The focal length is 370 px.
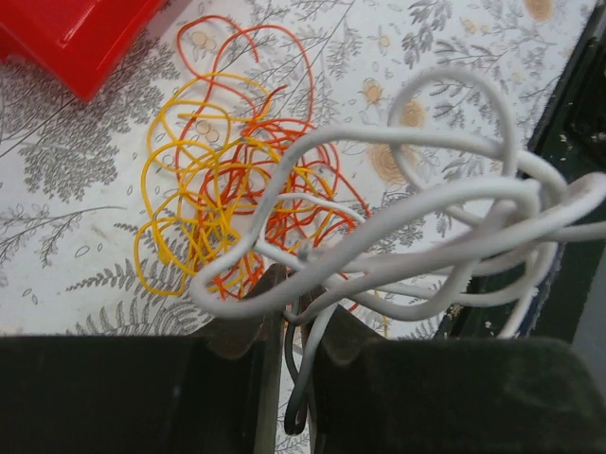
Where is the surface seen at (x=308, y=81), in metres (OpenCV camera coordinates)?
(0.009, -0.109, 0.271)

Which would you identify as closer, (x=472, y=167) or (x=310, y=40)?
(x=310, y=40)

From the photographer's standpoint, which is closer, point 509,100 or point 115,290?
point 115,290

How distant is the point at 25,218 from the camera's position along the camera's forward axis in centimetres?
20.0

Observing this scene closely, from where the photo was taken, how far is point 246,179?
24.5cm

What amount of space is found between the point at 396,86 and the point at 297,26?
0.09m

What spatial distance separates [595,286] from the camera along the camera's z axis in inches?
14.43

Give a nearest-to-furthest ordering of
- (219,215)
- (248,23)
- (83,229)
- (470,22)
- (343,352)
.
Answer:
1. (343,352)
2. (83,229)
3. (219,215)
4. (248,23)
5. (470,22)

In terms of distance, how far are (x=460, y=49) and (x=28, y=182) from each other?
349 mm

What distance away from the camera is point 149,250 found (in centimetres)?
22.2

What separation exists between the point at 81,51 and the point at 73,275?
4.64 inches

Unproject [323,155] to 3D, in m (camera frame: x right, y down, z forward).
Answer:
(0.020, -0.054, 0.269)

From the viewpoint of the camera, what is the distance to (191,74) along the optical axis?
24.1 centimetres

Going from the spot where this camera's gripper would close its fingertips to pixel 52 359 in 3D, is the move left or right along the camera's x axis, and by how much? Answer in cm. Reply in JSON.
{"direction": "left", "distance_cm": 2.0}

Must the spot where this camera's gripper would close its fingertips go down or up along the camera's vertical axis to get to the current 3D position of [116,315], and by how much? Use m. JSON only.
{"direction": "down", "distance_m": 0.031}

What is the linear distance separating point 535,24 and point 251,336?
45.1cm

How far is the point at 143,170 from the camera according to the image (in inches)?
8.80

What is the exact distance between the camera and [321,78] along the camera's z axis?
27.6 centimetres

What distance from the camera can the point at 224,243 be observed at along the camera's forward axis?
0.781 ft

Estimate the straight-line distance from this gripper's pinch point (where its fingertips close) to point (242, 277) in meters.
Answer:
0.10

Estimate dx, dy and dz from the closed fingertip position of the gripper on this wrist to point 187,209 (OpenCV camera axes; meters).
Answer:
(-0.066, -0.031, 0.082)

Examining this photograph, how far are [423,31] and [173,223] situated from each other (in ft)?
0.87

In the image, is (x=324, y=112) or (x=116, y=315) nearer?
(x=116, y=315)

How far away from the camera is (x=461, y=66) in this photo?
328 mm

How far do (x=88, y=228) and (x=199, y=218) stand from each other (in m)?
0.06

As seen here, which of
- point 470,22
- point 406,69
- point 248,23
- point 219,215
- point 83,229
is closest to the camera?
point 83,229

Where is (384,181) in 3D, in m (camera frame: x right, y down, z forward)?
(0.069, -0.038, 0.287)
